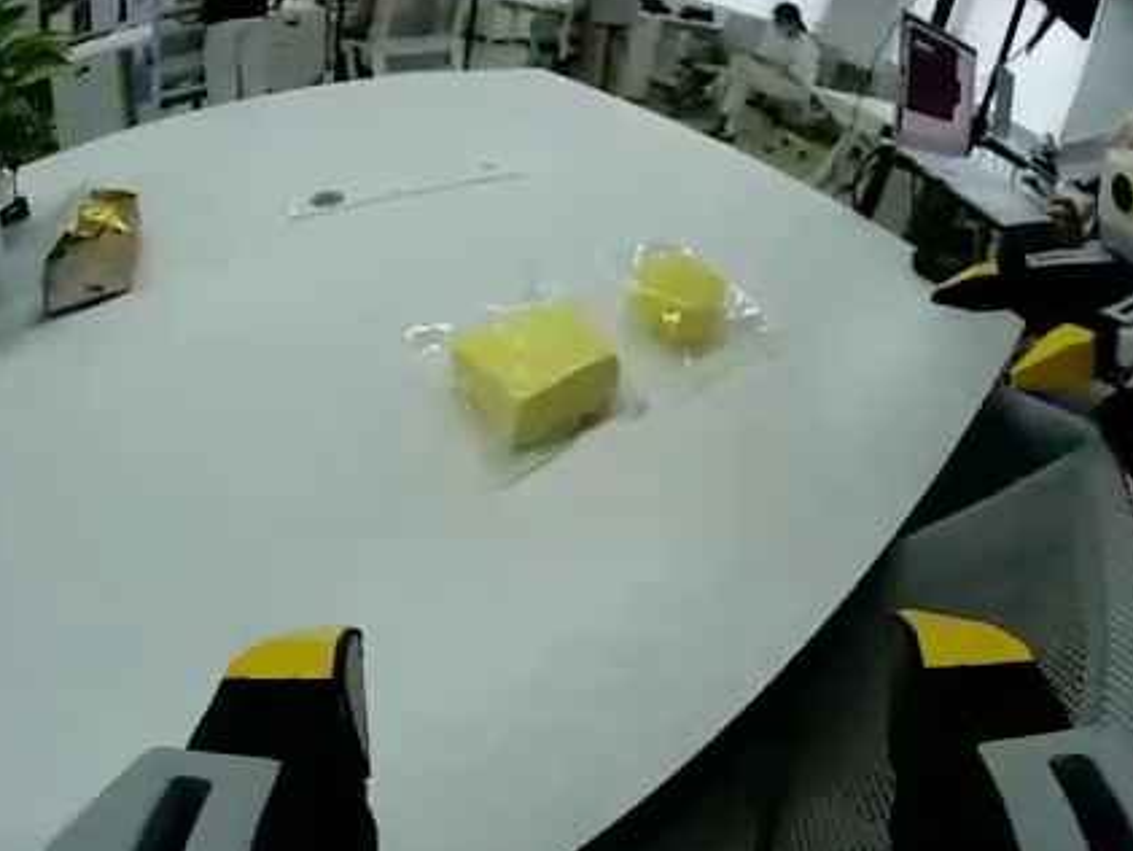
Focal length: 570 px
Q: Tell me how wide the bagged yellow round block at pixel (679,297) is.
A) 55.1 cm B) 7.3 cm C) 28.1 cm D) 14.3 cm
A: B
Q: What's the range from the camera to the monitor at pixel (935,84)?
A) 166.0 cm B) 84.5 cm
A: B
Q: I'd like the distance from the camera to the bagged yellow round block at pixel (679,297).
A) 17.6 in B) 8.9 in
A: A
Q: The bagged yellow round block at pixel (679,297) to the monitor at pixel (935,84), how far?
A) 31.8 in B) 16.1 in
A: A
